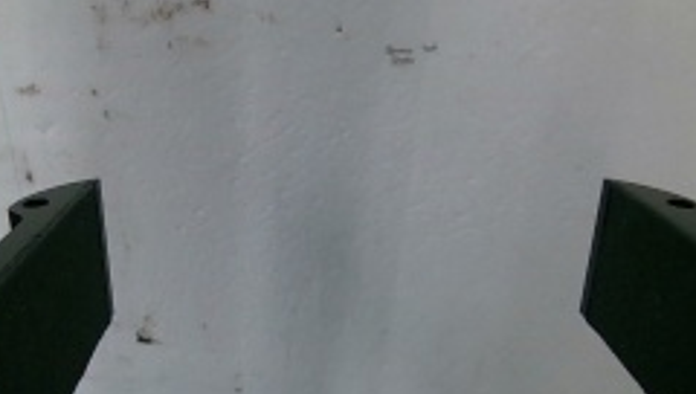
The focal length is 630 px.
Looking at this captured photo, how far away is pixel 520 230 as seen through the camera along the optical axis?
0.224 metres

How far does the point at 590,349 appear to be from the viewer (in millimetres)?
241

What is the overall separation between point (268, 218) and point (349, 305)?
1.79 inches

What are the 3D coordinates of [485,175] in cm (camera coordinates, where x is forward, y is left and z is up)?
(21.7, -4.6, 0.7)

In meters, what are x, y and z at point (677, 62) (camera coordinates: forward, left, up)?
(0.204, -0.101, 0.042)

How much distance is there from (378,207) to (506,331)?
0.227 ft

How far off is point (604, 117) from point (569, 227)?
0.039 metres

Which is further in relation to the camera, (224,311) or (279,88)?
(224,311)

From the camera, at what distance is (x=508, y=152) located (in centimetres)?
21.4

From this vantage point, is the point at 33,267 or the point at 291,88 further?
the point at 291,88

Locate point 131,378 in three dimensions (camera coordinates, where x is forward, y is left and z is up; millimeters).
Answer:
(246, 88, -74)

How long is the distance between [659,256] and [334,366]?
0.553ft

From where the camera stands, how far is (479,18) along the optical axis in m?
0.199

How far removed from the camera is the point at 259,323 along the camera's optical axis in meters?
0.237

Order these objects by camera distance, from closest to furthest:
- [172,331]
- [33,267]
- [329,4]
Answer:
[33,267] → [329,4] → [172,331]

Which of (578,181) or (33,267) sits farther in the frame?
(578,181)

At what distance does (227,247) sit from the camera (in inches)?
8.90

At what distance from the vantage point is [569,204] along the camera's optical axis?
0.724ft

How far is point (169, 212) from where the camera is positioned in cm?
22.1

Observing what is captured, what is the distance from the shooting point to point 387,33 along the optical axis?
0.656 feet

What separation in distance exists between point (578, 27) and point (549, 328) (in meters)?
0.108

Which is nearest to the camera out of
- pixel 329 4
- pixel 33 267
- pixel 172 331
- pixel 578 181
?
pixel 33 267

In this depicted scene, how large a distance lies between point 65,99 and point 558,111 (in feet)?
0.537
